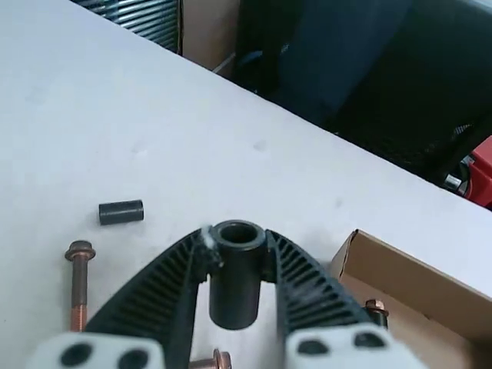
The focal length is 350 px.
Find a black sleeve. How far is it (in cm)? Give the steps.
Location: (232, 277)
Edge pixels: (239, 220), (241, 329)
Size in pixels = √((241 - 239)² + (329 - 220)²) = 109 px
Real size ≈ 4.2 cm
Distance from the camera = focal length × real size / size in pixels = 350 × 4.2 / 109 = 13.5 cm
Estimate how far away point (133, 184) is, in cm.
32.5
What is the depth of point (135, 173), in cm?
33.6
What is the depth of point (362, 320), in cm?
8.6
